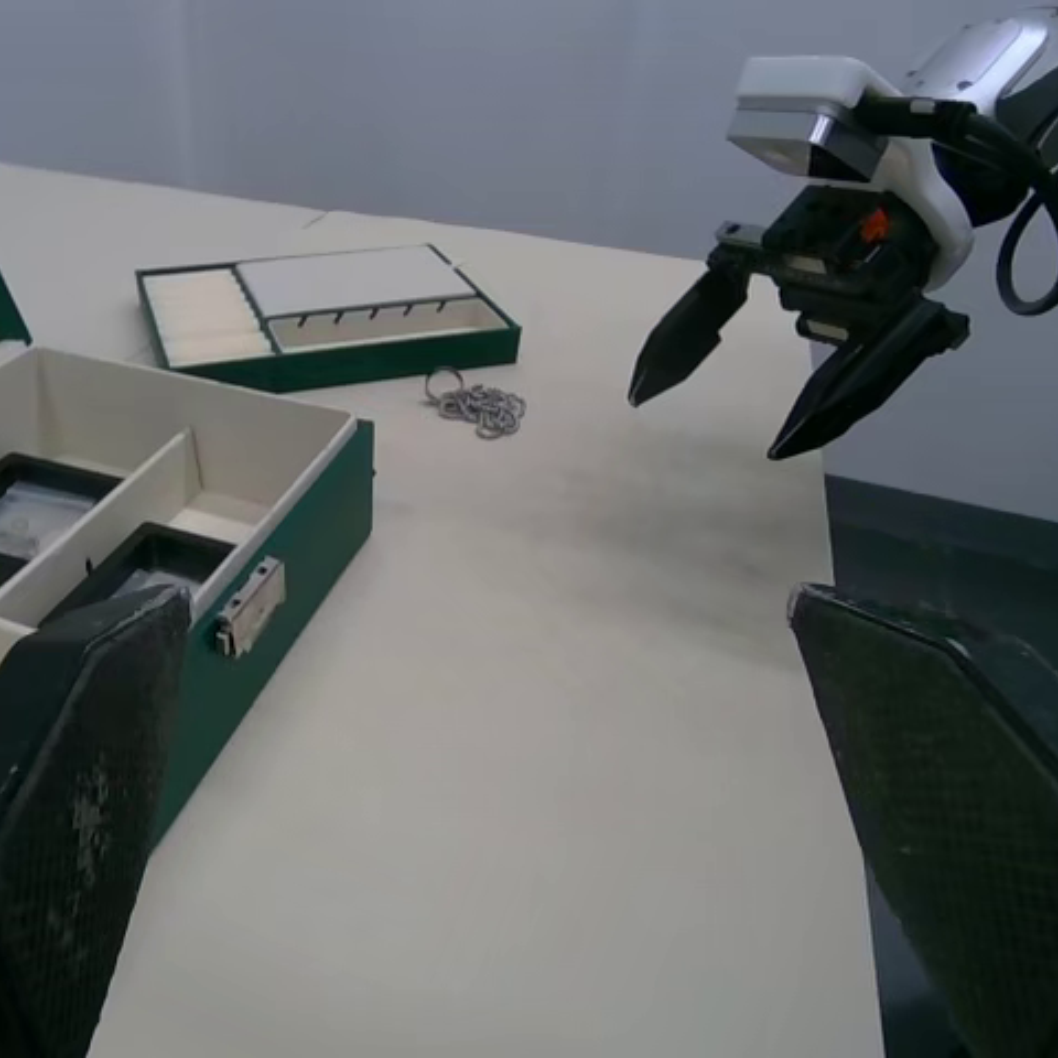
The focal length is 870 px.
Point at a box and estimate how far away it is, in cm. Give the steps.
Position in the image: (276, 325)
Edges: (153, 336), (496, 305)
Size in pixels = sqrt((496 - 153)**2 + (336 - 305)**2) = 344 px
Physical size ~ 20.8 cm
Depth = focal length * physical size / size in pixels = 870 * 20.8 / 344 = 52.6 cm
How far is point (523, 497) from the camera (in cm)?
41.5
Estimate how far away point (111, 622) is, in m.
0.08
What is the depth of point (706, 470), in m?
0.44
